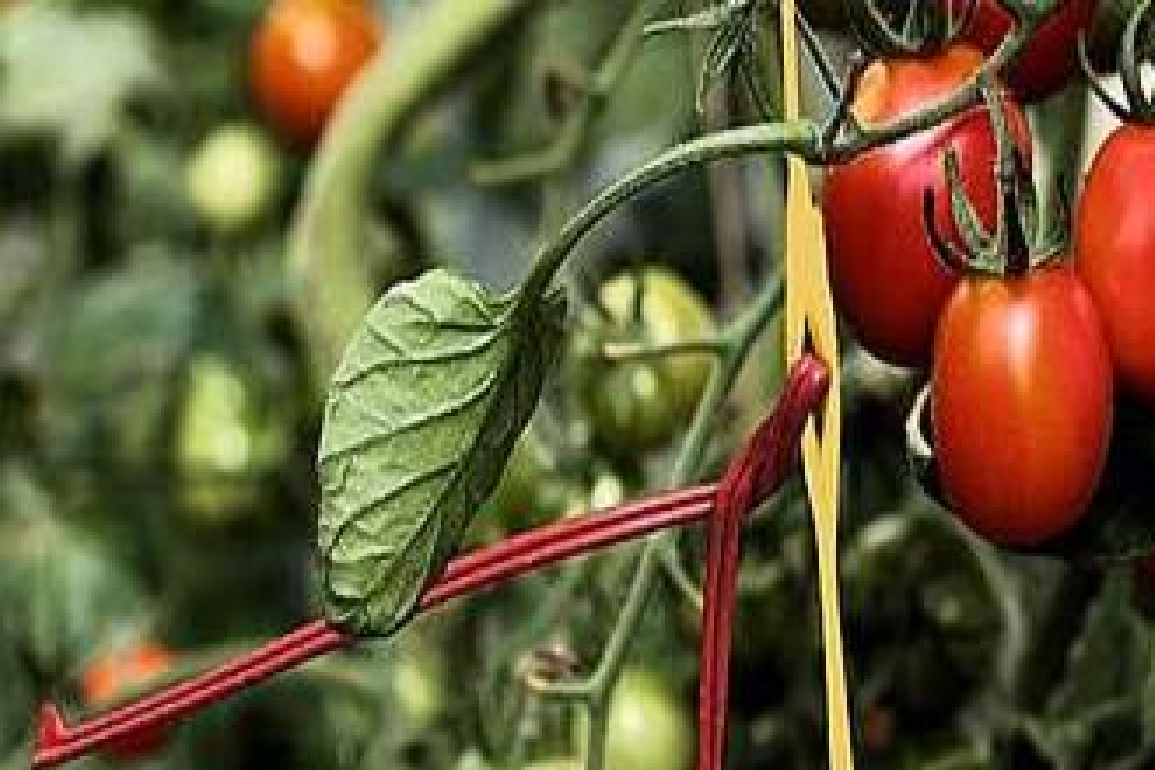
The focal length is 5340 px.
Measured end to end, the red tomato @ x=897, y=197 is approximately 0.040 m.
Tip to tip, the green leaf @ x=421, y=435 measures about 0.046 m.
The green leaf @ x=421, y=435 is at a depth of 0.673 m.
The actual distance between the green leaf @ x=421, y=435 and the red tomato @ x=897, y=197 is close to 0.069 m.
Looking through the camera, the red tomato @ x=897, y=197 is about 0.684 m away.
